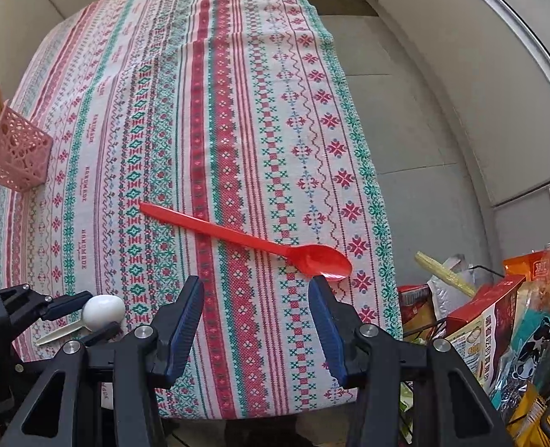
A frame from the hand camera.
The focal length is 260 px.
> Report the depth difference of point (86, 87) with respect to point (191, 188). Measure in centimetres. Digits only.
4.0
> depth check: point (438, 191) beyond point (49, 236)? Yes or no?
Yes
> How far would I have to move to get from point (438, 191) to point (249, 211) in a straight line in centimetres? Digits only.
53.7
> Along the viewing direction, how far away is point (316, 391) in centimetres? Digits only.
18.2
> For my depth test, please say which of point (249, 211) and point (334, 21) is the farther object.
point (334, 21)
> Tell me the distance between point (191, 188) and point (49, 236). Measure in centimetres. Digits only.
19.5
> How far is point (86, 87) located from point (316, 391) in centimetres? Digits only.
46.3
